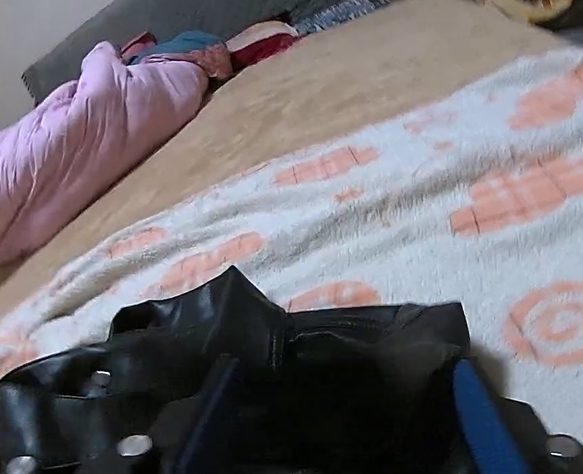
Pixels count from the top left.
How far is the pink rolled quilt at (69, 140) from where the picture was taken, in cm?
About 89 cm.

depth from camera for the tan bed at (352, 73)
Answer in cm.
Maybe 80 cm.

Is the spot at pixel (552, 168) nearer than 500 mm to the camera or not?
Yes

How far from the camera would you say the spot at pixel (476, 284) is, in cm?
25 cm.

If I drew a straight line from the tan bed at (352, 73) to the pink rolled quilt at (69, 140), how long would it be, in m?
About 0.68 m apart.

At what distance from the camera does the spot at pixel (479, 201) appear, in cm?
Close to 31 cm.

